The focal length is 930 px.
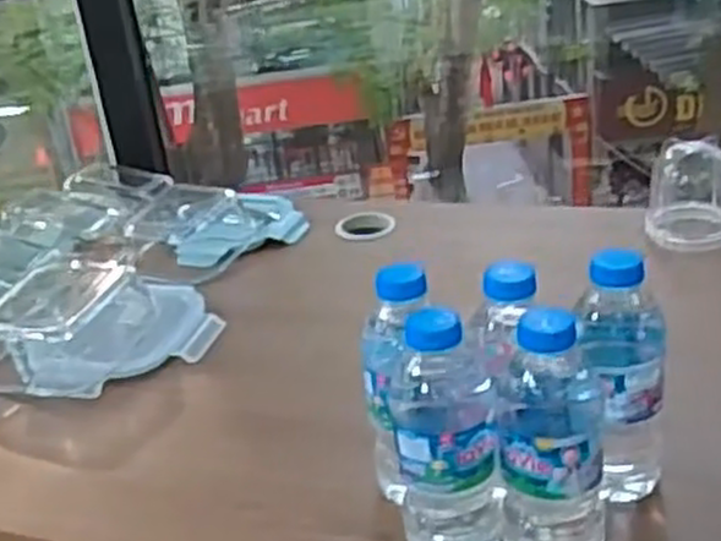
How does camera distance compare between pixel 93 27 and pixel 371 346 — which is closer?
pixel 371 346

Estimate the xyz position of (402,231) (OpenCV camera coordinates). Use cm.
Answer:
(4.6, -4.3, 102.9)

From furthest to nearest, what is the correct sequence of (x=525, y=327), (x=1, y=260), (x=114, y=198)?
(x=114, y=198) > (x=1, y=260) > (x=525, y=327)

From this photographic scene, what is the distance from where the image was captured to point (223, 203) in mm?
1013

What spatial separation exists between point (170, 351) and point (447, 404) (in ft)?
1.22

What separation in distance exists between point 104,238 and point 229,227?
0.469 feet

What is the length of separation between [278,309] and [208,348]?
8.8 centimetres

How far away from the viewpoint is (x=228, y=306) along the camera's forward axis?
0.91 meters

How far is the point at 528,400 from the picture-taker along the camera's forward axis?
1.721 feet

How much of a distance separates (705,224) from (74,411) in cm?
61.2

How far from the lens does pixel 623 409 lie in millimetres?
574

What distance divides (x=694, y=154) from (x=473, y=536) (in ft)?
1.64

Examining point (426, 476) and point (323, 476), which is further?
point (323, 476)

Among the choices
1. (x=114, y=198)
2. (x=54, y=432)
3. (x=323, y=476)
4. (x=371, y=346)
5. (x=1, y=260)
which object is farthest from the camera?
(x=114, y=198)

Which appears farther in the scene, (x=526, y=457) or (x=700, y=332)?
(x=700, y=332)

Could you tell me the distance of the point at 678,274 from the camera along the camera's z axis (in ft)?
2.87

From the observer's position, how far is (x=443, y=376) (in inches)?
21.08

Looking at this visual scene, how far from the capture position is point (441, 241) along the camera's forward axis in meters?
1.00

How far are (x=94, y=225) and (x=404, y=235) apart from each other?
0.35 metres

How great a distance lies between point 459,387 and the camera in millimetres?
538

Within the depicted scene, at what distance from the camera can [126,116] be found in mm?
1243

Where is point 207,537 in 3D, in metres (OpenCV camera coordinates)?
(-0.106, 0.185, 0.642)

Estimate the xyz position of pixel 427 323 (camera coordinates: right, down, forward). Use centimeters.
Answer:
(3.8, 3.0, 52.7)
